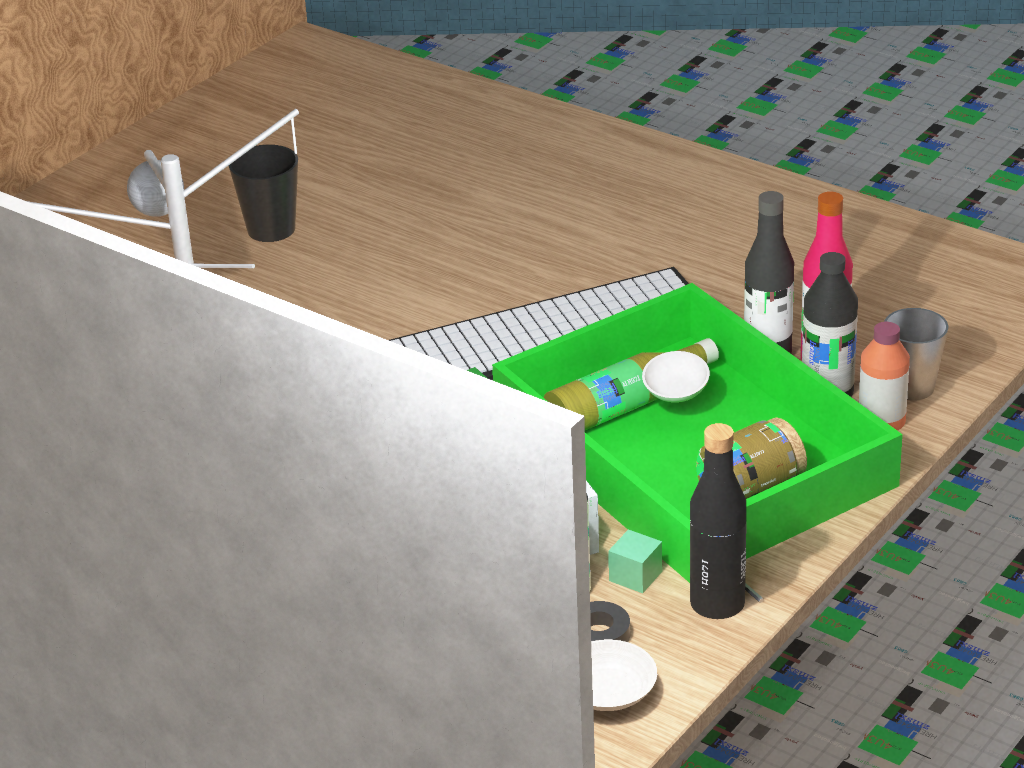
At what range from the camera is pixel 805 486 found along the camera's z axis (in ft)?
8.930

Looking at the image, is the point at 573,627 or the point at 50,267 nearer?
the point at 573,627

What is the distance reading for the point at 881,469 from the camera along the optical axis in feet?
9.139

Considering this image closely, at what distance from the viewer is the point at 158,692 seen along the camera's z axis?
8.891 feet

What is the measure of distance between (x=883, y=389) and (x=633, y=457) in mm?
306

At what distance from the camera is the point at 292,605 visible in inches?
97.04

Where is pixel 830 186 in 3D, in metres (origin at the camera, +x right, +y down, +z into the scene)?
(0.443, -0.275, 3.378)

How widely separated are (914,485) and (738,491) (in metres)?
0.343

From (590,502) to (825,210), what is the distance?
489 mm

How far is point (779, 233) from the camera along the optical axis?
115.34 inches

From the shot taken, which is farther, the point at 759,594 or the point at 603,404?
the point at 603,404

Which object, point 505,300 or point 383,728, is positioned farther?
point 505,300

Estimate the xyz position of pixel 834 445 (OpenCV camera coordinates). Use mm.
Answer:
(383, 73, 2884)

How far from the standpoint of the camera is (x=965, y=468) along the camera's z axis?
3.916 m

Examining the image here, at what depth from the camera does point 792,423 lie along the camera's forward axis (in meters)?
2.924

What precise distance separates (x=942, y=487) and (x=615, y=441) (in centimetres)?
112.5

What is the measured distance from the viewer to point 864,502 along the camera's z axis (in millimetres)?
2797

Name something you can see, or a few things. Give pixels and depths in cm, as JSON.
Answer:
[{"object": "cup", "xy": [267, 191], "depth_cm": 282.9}, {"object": "bottle", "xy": [831, 324], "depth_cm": 288.8}]
